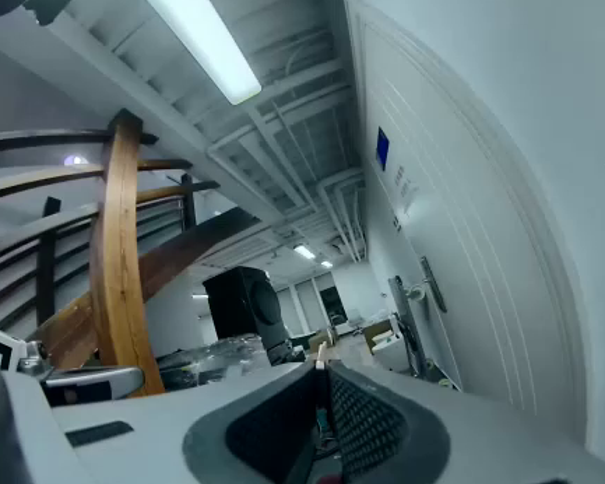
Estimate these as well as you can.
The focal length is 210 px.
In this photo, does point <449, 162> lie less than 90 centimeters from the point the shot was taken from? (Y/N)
Y
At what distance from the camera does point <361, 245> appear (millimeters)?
It's roughly 4076 millimeters from the lens.
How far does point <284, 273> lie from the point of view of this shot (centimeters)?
Point <284, 273> sits about 483.5 centimeters away.
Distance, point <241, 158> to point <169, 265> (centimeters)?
Somewhere around 123.9 centimeters.
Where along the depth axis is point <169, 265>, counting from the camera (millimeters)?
Point <169, 265> sits about 1075 millimeters away.
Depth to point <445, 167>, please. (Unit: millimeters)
The camera is 566 millimeters from point <445, 167>.
